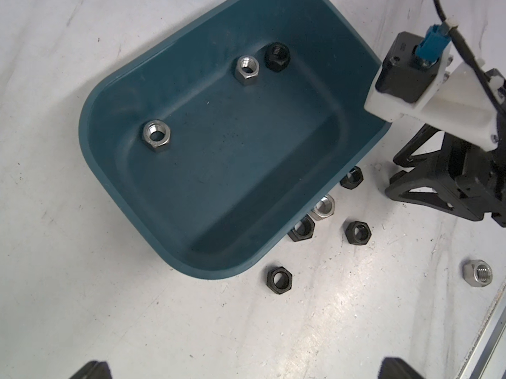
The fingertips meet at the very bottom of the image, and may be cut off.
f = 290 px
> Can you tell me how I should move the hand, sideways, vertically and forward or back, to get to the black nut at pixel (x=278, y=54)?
48 millimeters to the right, then 87 millimeters up, then 273 millimeters forward
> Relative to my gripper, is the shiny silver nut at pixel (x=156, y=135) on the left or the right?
left
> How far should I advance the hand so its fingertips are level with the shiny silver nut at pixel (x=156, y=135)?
approx. 202 millimeters
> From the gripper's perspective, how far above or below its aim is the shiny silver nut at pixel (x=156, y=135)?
24 millimeters up
